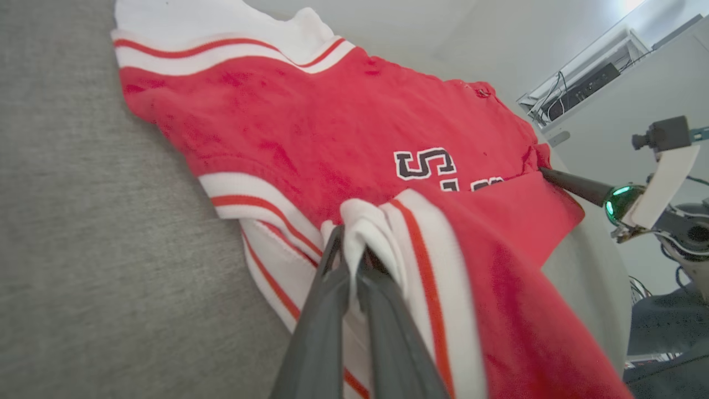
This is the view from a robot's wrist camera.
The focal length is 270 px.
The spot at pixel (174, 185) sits 12.9cm from the camera.
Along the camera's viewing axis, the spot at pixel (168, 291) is 10.7cm out.
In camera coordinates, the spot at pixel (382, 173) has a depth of 19.5cm.
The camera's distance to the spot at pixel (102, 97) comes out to 13.6cm.
